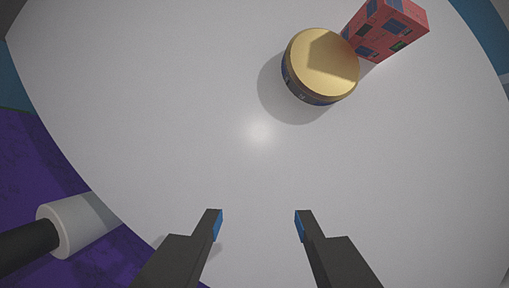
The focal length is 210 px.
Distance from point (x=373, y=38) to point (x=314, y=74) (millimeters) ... 86
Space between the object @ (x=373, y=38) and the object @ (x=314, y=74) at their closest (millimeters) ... 6
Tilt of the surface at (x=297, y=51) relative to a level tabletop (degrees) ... 0
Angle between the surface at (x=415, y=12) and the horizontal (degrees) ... 0
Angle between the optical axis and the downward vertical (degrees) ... 3
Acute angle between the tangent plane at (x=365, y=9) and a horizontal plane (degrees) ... 90
